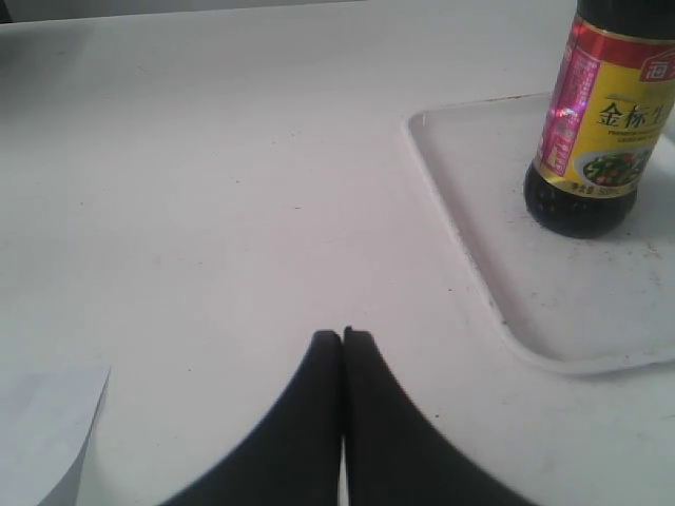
the tray located at (496, 286) depth value:
305 mm
